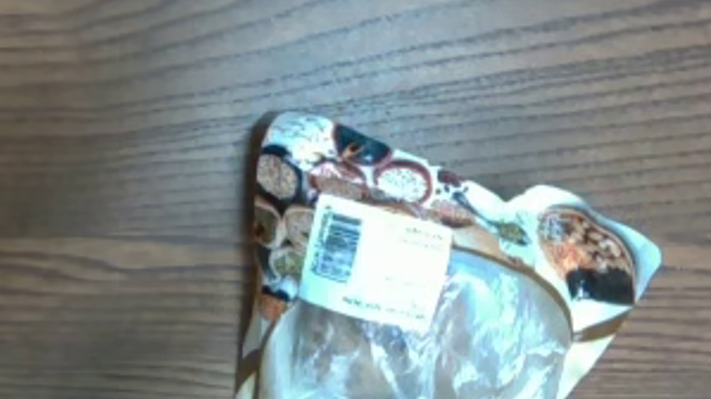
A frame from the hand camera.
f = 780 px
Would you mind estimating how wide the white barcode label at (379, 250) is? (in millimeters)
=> The white barcode label at (379, 250): about 48 mm.
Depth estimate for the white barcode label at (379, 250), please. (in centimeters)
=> Estimated at 27.1 cm.
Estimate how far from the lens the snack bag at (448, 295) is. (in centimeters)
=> It's about 27.2 cm away.
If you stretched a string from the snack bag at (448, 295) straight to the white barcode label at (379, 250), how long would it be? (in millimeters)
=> I get 29 mm.
